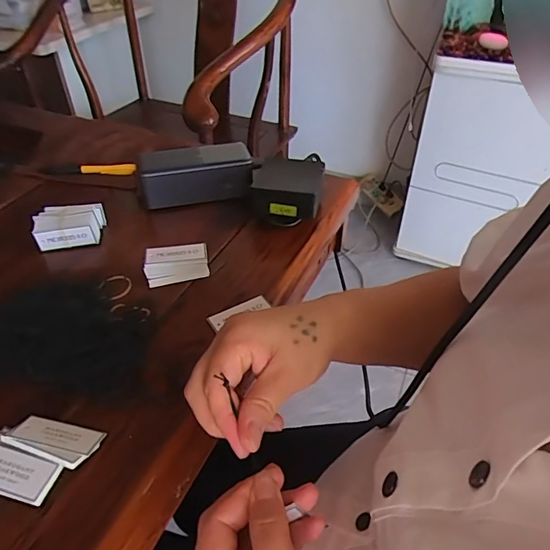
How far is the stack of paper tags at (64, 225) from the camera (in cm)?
48.9
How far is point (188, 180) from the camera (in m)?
0.517
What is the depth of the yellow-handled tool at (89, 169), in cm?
59.3
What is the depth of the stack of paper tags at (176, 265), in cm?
44.4
